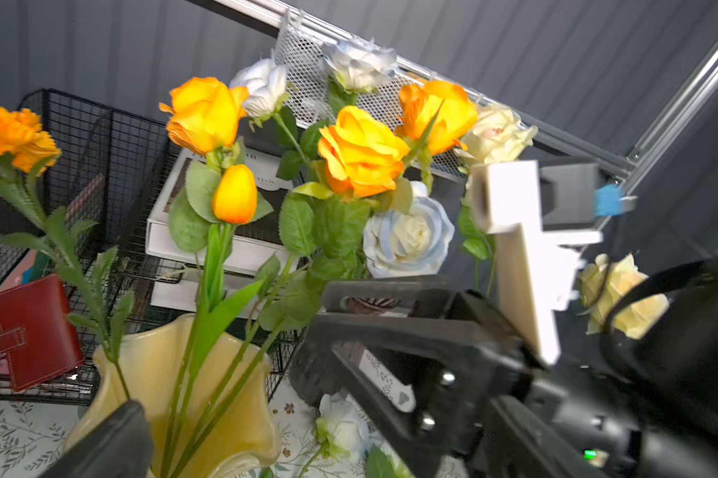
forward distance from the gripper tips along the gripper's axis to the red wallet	23.4 centimeters
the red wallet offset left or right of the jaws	Left: 31.1 centimeters
